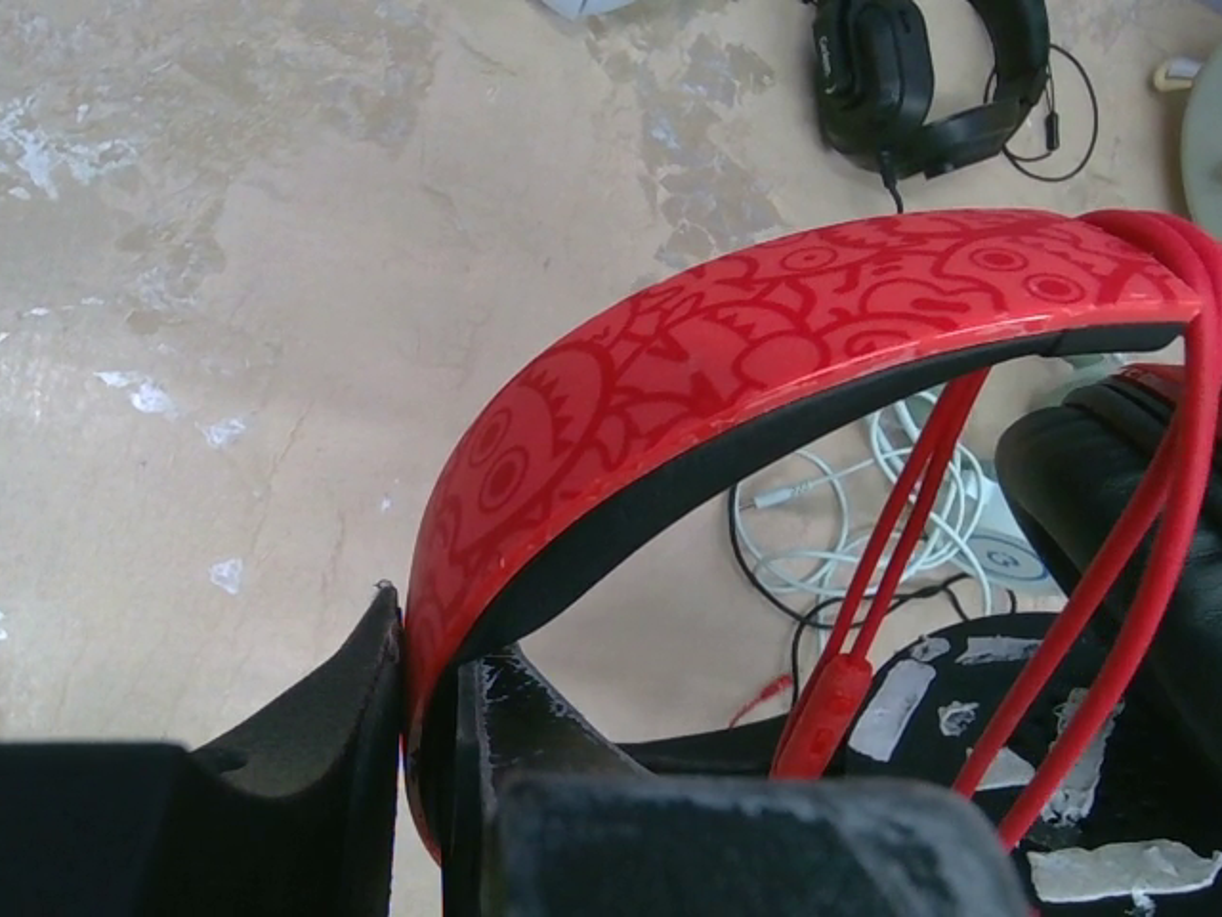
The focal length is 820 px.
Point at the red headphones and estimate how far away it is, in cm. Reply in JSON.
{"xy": [863, 310], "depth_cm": 8.8}
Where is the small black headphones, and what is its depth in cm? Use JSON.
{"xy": [875, 71], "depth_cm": 45.1}
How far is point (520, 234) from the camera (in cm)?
44.6
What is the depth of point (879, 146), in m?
0.469
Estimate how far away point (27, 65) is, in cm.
36.4
